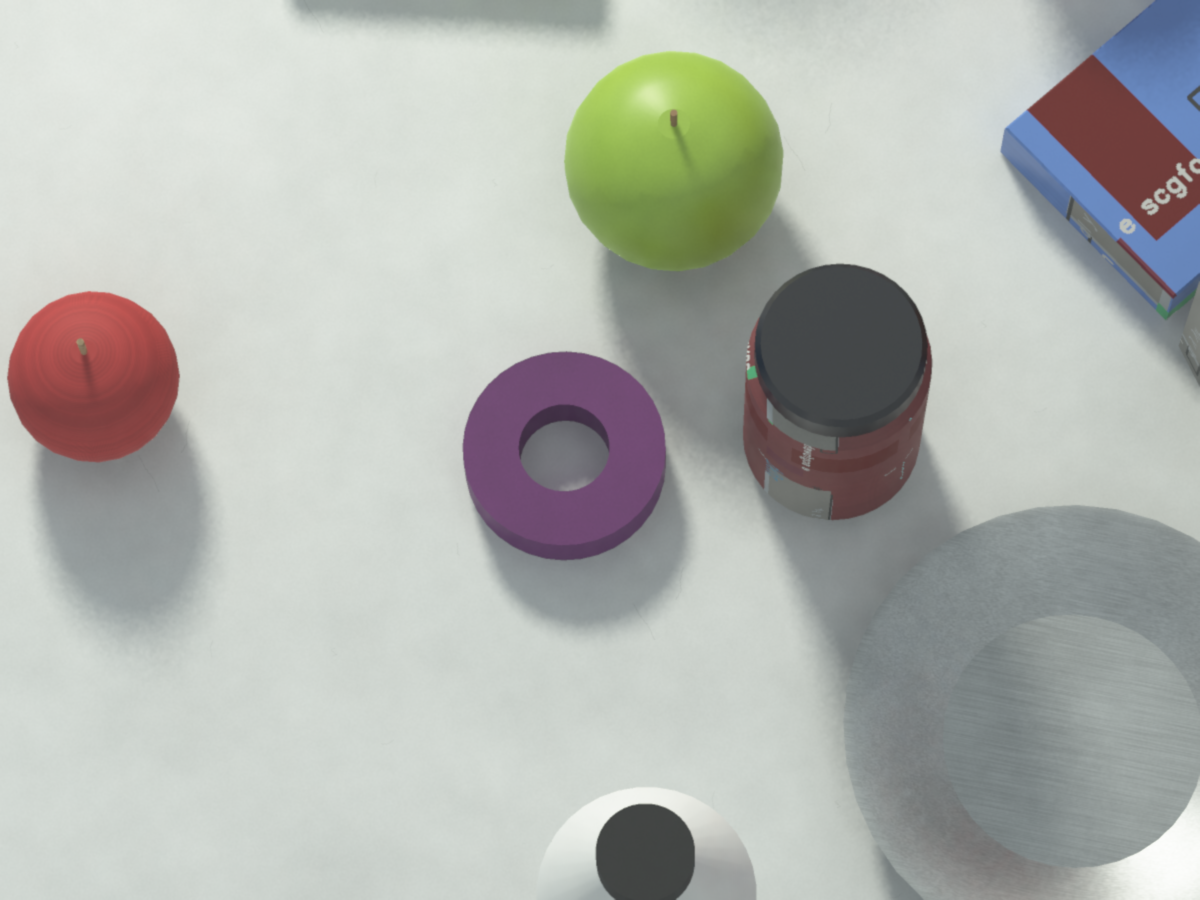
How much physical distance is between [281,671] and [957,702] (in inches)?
9.30

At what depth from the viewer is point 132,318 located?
5.181ft

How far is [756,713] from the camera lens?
1582 mm

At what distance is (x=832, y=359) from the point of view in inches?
59.40

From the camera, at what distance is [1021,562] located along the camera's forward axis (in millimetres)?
1583

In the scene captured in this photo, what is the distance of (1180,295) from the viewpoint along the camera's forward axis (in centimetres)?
160.6

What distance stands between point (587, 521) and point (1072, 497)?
0.17 metres

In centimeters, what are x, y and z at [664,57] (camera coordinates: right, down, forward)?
(2.3, -13.8, 159.3)

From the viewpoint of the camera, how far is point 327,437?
63.59 inches

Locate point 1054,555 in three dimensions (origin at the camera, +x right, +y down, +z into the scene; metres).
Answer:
(0.159, 0.037, 1.583)

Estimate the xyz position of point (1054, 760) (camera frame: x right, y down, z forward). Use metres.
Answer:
(0.157, 0.107, 1.571)

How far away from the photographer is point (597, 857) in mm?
1361

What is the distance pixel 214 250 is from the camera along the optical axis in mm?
1637

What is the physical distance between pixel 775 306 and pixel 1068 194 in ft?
0.50

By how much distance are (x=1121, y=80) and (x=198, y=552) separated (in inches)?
14.56

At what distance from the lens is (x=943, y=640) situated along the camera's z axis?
1.58 m

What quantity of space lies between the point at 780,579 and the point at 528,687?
0.317 feet

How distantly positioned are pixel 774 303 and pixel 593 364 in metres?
0.11
